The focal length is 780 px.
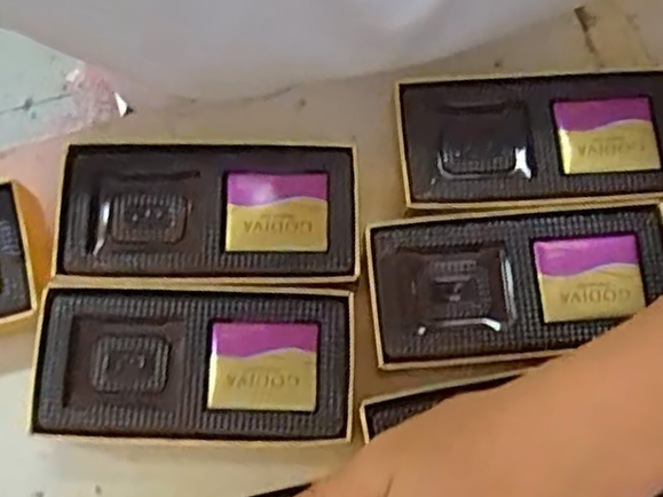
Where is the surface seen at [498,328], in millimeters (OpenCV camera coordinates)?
(61, 29, 285)

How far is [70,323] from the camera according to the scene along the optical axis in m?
0.29

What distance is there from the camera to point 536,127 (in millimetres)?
314

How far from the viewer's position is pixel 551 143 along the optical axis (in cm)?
31.1

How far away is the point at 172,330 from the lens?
0.960 feet

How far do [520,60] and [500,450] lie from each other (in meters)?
0.19

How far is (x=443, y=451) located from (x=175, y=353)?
0.344ft

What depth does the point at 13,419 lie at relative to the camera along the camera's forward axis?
308 mm

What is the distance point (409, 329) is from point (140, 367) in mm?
100

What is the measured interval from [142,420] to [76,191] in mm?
92

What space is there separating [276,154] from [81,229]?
0.263 feet

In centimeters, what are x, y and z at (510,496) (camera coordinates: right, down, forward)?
(5.5, 7.6, 23.9)

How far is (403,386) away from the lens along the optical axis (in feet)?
0.92

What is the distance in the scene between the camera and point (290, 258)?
0.30 meters

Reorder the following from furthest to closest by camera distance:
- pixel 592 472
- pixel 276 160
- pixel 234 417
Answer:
pixel 276 160
pixel 234 417
pixel 592 472

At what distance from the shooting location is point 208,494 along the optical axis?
0.30 m

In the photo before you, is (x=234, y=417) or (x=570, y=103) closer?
(x=234, y=417)

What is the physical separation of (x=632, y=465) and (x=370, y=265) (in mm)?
113

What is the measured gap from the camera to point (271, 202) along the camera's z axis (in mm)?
303

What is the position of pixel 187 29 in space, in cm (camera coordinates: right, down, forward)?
(-5.0, -7.6, 27.3)

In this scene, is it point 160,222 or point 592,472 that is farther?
point 160,222

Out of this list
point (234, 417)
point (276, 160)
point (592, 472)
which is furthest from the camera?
point (276, 160)

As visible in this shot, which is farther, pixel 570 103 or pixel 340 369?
pixel 570 103
